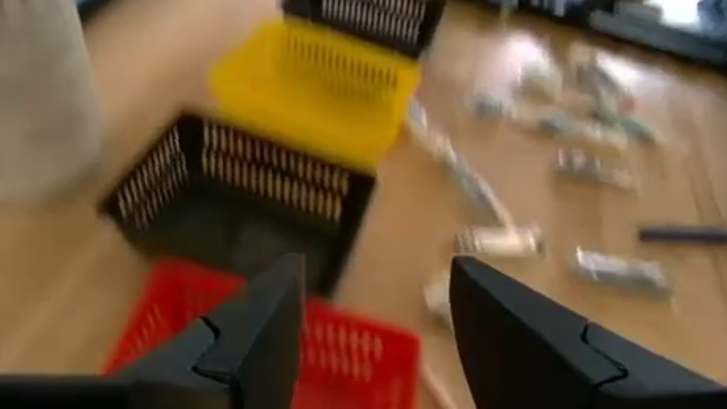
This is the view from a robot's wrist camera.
the point at x=296, y=120 distance to camera: 39 centimeters.
sensor-to-point at x=636, y=172 distance: 52 centimeters.
further back: the point at x=234, y=236 or the point at x=331, y=362: The point at x=234, y=236.
the point at x=726, y=379 z distance from camera: 38 centimeters.
the point at x=57, y=299 depth: 31 centimeters.
point-to-point distance the point at x=296, y=120–the point at x=234, y=236: 10 centimeters.
the point at x=478, y=161 range from camera: 48 centimeters.
